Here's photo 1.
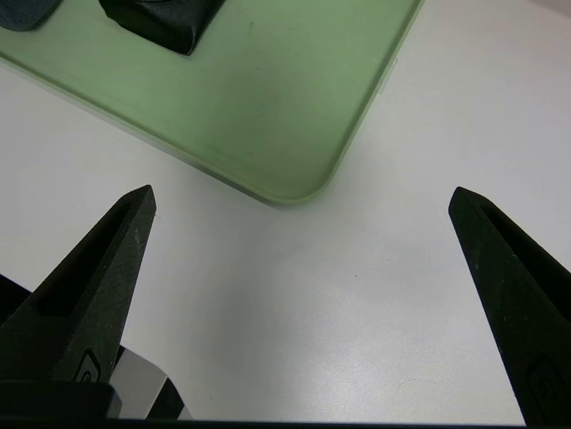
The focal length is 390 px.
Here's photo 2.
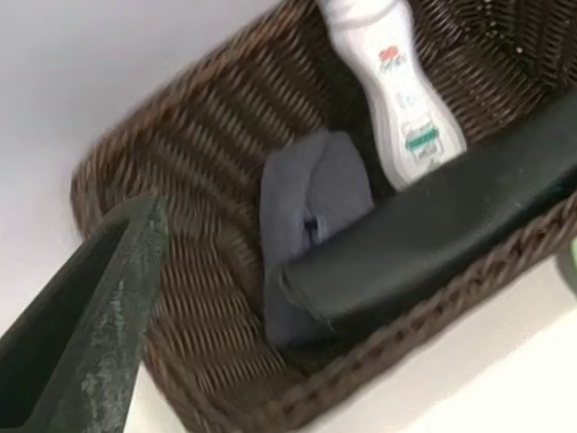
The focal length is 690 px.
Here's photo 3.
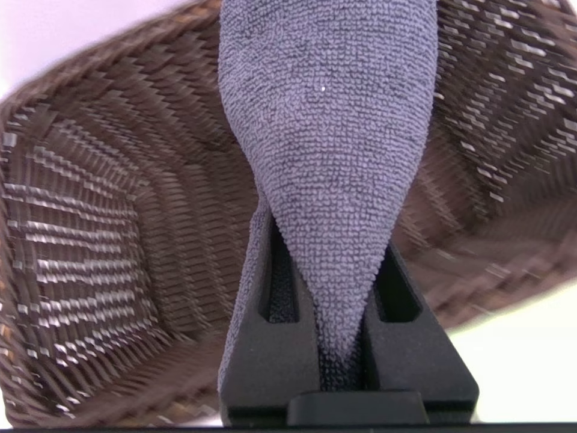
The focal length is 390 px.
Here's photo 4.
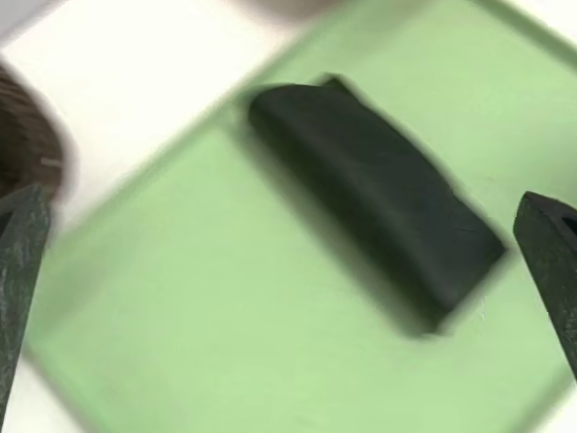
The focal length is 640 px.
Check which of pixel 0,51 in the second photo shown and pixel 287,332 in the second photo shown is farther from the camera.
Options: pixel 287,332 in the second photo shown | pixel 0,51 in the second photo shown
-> pixel 287,332 in the second photo shown
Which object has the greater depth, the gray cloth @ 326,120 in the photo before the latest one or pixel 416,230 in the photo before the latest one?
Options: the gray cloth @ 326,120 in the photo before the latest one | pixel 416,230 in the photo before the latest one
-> pixel 416,230 in the photo before the latest one
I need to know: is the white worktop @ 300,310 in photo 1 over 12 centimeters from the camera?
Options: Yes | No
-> Yes
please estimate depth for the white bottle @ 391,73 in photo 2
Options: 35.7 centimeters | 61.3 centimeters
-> 35.7 centimeters
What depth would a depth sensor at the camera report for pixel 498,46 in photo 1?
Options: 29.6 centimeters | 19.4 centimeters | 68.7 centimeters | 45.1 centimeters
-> 29.6 centimeters
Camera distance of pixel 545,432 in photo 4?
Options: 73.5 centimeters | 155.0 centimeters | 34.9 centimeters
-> 34.9 centimeters
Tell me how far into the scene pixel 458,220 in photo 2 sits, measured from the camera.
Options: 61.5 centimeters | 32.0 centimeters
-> 32.0 centimeters
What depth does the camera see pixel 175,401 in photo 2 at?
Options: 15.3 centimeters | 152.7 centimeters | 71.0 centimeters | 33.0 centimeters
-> 33.0 centimeters
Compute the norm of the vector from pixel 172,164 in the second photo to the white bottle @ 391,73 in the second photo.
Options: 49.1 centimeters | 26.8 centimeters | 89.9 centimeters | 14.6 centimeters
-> 14.6 centimeters
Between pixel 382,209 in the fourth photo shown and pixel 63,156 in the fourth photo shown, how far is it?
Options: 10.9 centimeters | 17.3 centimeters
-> 17.3 centimeters
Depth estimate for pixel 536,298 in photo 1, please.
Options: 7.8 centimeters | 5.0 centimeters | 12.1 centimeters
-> 7.8 centimeters
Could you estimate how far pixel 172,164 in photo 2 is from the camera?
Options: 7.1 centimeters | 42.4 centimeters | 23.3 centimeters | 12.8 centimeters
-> 42.4 centimeters
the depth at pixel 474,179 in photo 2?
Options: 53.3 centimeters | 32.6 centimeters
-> 32.6 centimeters
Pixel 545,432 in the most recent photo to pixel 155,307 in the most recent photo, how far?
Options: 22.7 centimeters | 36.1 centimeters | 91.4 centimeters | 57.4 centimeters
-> 22.7 centimeters
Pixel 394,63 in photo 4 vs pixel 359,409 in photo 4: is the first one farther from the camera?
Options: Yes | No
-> Yes
